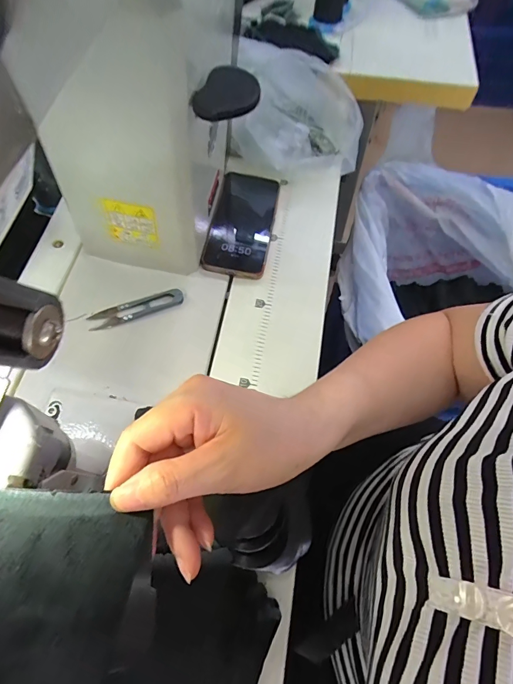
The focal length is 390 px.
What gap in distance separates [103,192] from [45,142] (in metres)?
0.06

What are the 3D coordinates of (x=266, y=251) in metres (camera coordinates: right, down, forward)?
(0.013, -0.112, 0.482)

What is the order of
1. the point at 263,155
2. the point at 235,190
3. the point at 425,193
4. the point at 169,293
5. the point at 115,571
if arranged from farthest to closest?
the point at 425,193 > the point at 235,190 > the point at 263,155 > the point at 169,293 > the point at 115,571

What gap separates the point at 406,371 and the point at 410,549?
0.419 feet

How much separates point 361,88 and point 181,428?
0.66 meters

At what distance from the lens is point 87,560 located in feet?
0.62

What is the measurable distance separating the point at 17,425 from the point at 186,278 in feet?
0.93

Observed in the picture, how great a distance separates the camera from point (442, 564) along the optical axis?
0.21 metres

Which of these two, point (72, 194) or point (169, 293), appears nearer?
point (72, 194)

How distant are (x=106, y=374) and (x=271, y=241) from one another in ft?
0.83

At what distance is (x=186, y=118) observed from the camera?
11.59 inches

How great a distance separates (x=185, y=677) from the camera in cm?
24.0

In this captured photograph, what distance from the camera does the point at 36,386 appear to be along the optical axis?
37.8 centimetres

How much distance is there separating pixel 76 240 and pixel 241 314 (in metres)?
0.21

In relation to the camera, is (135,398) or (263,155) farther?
(263,155)

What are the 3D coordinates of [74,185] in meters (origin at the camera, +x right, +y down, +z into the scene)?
(-0.167, -0.143, 0.355)

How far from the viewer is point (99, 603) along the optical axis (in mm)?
188

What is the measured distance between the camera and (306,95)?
1.666 ft

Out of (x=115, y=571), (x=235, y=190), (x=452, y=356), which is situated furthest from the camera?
(x=235, y=190)

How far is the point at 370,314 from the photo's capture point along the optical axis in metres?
0.62

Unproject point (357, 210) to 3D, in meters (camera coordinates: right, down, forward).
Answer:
(0.185, -0.242, 0.712)

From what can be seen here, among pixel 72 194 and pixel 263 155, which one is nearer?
pixel 72 194

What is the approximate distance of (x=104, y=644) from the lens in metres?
0.19
